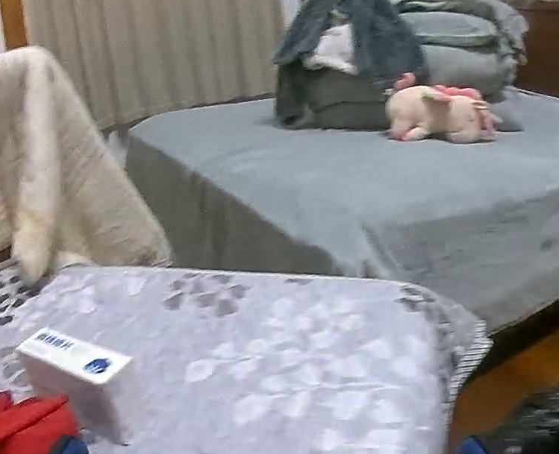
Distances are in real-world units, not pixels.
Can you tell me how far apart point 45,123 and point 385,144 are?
854 millimetres

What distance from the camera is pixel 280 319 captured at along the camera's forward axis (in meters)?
0.392

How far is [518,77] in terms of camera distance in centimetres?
230.8

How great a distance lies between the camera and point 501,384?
940 mm

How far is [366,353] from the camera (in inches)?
13.05

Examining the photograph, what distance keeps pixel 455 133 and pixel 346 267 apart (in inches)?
28.15

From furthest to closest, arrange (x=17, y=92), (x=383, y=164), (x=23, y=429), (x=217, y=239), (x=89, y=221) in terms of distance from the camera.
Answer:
(x=217, y=239) > (x=383, y=164) > (x=89, y=221) > (x=17, y=92) > (x=23, y=429)

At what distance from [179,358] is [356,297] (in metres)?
0.165

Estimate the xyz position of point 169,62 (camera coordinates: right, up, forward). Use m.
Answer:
(-0.619, 0.970, 2.478)

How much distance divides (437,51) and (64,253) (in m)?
1.221

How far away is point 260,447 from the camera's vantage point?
0.261 m

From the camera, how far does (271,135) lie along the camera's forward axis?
4.683 ft

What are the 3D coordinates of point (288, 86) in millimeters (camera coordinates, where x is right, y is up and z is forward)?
(31, 485, 1528)

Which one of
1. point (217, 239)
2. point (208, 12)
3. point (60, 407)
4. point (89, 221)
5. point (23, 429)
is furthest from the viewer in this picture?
point (208, 12)

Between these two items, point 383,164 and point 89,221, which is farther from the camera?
point 383,164

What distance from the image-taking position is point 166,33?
2415 millimetres

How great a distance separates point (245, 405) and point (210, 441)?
3.8 cm

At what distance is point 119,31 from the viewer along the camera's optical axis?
2.284m

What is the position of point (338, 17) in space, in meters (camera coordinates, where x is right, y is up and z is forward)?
(0.186, 0.683, 1.362)

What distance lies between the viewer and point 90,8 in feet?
7.102

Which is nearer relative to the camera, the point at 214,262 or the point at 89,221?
the point at 89,221

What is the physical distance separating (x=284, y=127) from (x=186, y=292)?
1.175m

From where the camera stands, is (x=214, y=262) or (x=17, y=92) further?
(x=214, y=262)
